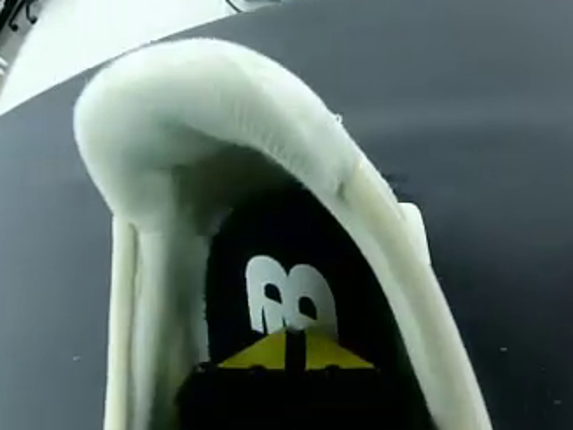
the depth at the dark insole located at (294, 296) in cm? Answer: The dark insole located at (294, 296) sits about 10.9 cm away.
Tell me the distance from the camera to the shoe located at (248, 137). [cm] Answer: Estimated at 6.1 cm.
Say which is more distant from the camera: point (400, 282) or point (413, 105). Answer: Probably point (413, 105).
